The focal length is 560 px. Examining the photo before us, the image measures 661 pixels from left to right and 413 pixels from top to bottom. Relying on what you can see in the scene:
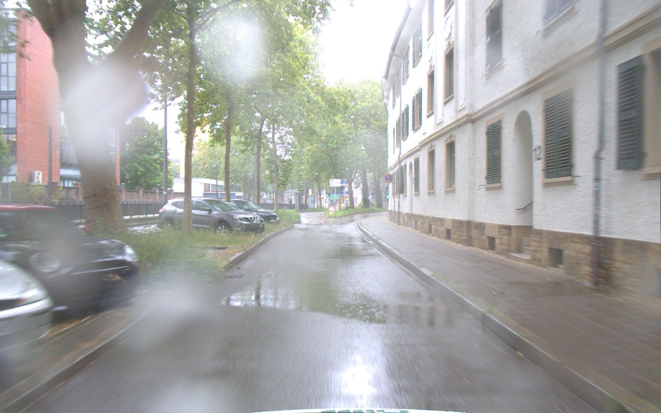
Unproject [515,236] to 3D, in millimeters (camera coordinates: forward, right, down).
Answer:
(13377, 4330, 756)

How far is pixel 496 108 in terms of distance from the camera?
1447 cm

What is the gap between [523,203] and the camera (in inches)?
523

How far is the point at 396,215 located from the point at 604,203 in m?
26.8

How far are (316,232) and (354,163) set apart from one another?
1002cm

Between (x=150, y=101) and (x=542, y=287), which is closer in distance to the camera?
(x=542, y=287)

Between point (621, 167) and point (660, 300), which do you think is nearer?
point (660, 300)

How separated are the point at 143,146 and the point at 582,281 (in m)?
71.4

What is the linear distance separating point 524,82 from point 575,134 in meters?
3.03

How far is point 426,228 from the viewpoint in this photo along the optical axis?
23.3m

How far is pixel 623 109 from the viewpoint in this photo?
8392 millimetres

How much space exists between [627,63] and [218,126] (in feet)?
82.5

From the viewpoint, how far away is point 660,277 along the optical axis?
298 inches

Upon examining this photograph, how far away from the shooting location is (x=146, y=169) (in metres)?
73.3

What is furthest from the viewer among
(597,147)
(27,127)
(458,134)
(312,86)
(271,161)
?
(27,127)

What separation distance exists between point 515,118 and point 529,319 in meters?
7.45

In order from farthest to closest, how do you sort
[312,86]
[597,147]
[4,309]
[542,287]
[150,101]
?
[312,86] → [150,101] → [542,287] → [597,147] → [4,309]

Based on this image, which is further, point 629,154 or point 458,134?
point 458,134

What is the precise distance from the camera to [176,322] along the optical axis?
25.7 feet

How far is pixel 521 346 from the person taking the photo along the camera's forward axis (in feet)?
19.9

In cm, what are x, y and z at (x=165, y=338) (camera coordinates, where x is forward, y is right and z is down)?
(690, -212, 160)

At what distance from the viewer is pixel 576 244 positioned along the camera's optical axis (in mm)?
10000

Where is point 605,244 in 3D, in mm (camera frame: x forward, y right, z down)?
(8901, 4320, 639)
